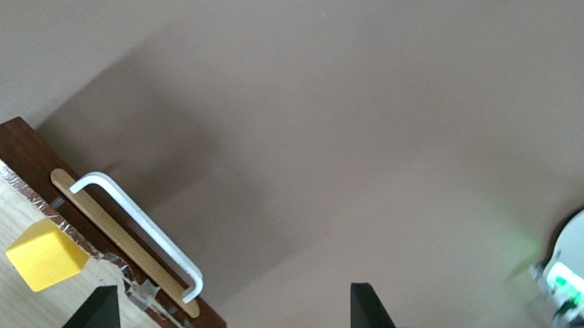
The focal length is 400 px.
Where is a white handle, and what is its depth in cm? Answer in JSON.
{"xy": [92, 178], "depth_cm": 35.9}
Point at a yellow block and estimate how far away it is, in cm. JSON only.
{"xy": [45, 256], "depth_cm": 35.4}
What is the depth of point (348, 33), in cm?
46.8
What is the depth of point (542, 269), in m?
0.600
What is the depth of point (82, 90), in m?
0.469
